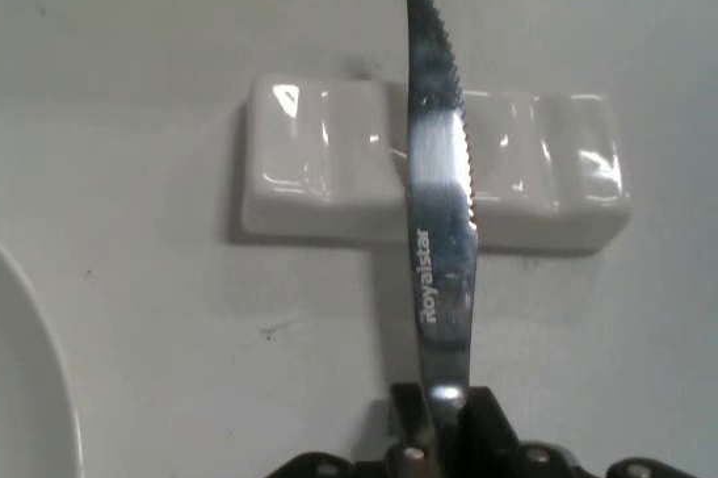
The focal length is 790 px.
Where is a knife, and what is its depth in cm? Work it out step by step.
Position in the image: (439, 196)
Opposite edges: (407, 217), (472, 213)
Apparent size = sqrt((472 - 407)^2 + (217 - 213)^2) = 65 px
Physical size ≈ 1.5 cm
Distance = focal length * physical size / apparent size = 790 * 1.5 / 65 = 18.2 cm
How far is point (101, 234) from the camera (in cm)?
21.8
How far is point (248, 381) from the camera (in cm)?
21.0
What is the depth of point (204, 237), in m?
0.221
